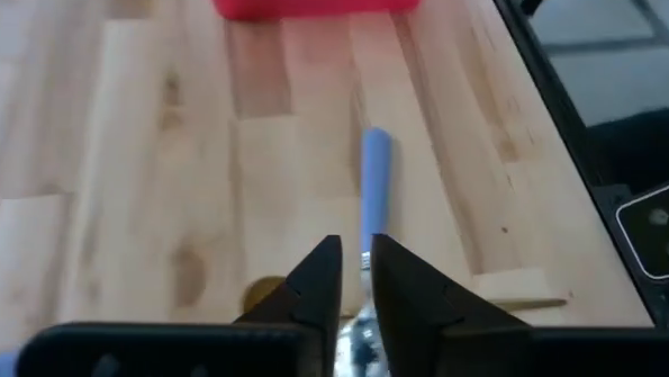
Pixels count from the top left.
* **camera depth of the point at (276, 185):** 22 centimeters.
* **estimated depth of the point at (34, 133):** 22 centimeters.
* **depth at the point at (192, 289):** 19 centimeters.
